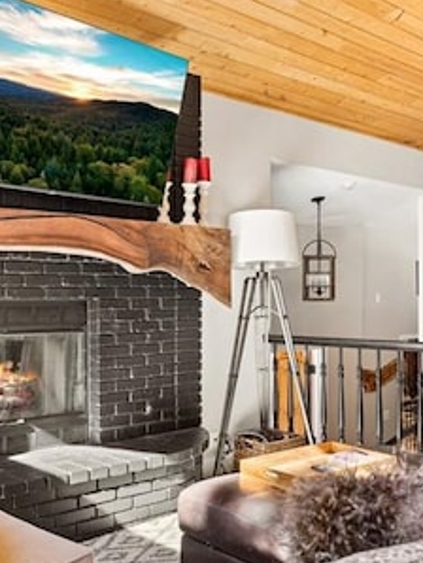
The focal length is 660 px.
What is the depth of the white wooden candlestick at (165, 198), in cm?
381.8
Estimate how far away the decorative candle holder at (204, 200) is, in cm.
384.4
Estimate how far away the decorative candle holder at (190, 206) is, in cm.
378.7
